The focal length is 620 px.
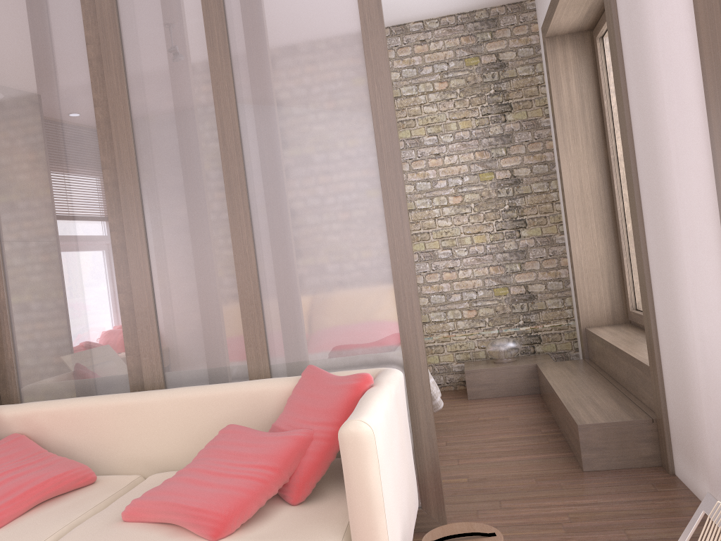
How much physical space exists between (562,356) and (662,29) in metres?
3.36

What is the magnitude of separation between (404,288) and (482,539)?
3.70 feet

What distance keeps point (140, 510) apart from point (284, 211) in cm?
134

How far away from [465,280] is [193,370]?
10.1 feet

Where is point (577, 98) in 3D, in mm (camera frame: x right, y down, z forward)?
(1677, -1328, 4837)

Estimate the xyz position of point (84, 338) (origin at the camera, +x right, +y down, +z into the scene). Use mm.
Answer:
(-1344, 331, 3044)

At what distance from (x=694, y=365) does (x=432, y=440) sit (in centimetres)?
111

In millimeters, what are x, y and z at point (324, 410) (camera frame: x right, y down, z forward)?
(-122, 480, 2145)

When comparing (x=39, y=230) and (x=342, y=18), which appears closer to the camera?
(x=342, y=18)

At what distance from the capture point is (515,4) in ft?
17.4

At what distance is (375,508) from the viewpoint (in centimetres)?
167

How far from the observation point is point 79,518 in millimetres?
2169

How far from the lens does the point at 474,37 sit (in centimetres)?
538

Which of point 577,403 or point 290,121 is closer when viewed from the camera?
point 290,121

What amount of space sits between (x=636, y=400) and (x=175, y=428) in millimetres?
2466

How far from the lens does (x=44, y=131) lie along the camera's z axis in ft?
10.0

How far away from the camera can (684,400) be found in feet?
8.86

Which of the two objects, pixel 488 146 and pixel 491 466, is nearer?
pixel 491 466

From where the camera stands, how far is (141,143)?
292cm

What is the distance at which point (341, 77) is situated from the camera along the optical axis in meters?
2.71

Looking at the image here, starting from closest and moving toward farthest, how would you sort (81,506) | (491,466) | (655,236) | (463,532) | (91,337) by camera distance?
(463,532) → (81,506) → (655,236) → (91,337) → (491,466)

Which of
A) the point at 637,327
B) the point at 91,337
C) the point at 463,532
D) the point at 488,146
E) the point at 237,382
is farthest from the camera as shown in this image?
the point at 488,146

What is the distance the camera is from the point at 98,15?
293 centimetres
